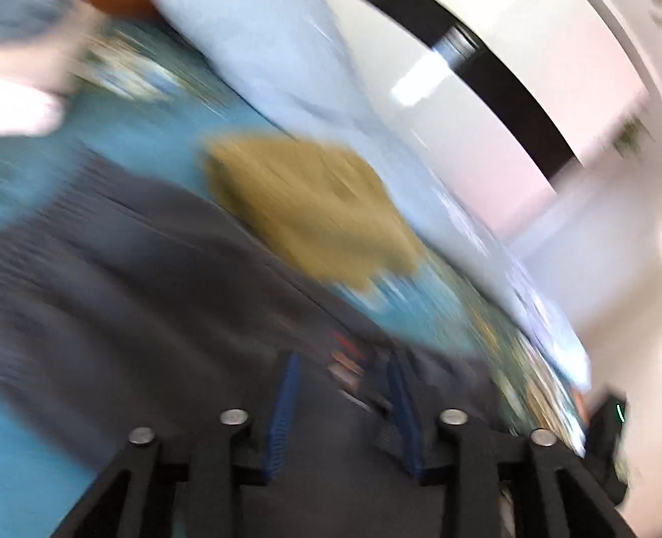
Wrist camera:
Nearer to camera: the spot at pixel (x=209, y=440), or the spot at pixel (x=513, y=403)? Format: JSON -> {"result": "spot at pixel (x=209, y=440)"}
Need the closer of the spot at pixel (x=200, y=474) and the spot at pixel (x=213, y=82) to the camera. Format: JSON -> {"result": "spot at pixel (x=200, y=474)"}
Does the spot at pixel (x=307, y=291) lie beyond 30 cm of the camera? Format: JSON -> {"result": false}
How far is the spot at pixel (x=198, y=71) from me, looking through this camera? I need it in centimetres. Format: JSON -> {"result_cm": 50.6}
